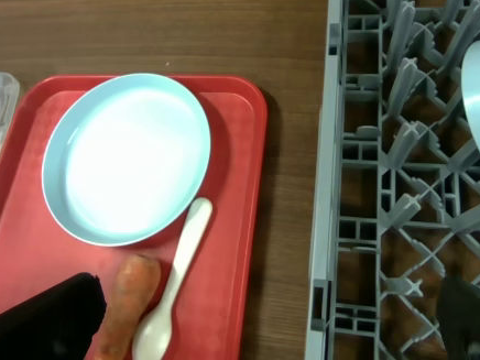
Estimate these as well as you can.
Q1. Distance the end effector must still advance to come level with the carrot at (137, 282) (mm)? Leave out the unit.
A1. 156

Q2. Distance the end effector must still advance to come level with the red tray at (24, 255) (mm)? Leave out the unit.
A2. 218

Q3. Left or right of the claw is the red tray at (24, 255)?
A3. left

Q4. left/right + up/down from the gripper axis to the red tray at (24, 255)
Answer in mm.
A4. left 252 / down 169

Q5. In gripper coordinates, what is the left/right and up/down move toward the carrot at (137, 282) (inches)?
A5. left 4.3 / down 5.7

